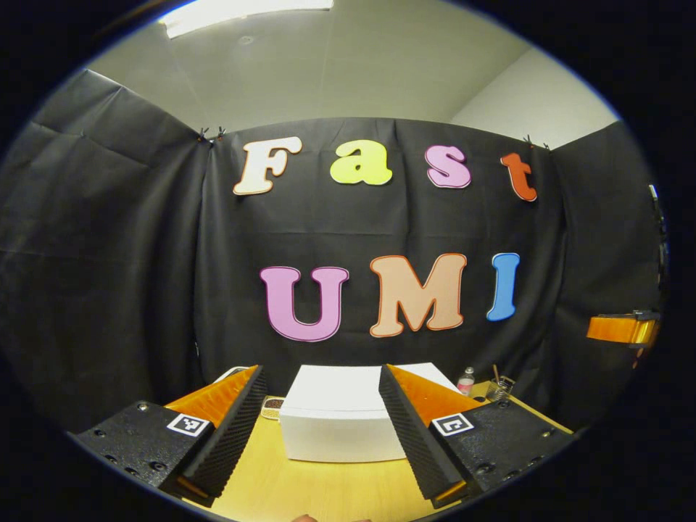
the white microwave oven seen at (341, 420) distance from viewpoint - 35.1 centimeters
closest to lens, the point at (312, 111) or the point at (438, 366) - the point at (438, 366)
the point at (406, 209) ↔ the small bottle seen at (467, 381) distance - 74.3 centimeters
